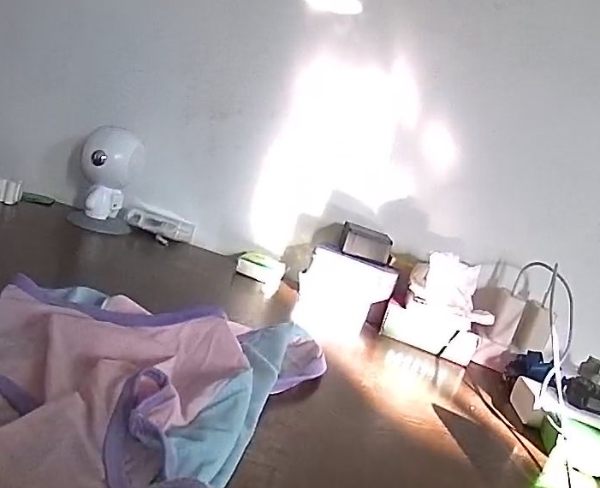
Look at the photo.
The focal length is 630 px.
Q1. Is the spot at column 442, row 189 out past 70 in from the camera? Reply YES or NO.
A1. NO

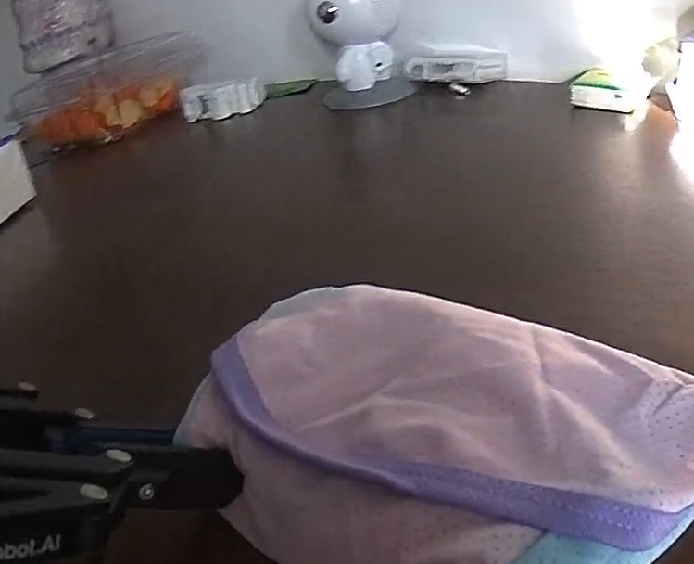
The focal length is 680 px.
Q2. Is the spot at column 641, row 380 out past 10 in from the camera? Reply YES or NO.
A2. NO

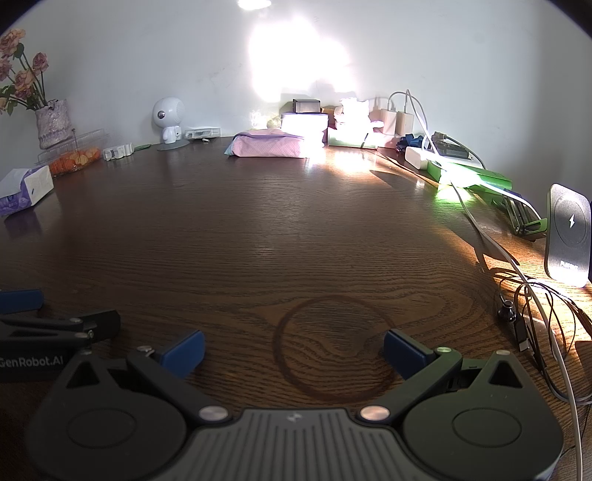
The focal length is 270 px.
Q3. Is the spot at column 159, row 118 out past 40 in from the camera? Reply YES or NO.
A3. NO

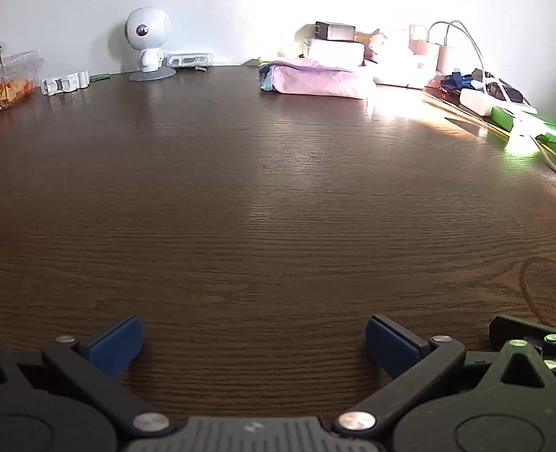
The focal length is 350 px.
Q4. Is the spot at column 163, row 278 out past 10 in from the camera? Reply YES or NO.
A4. NO

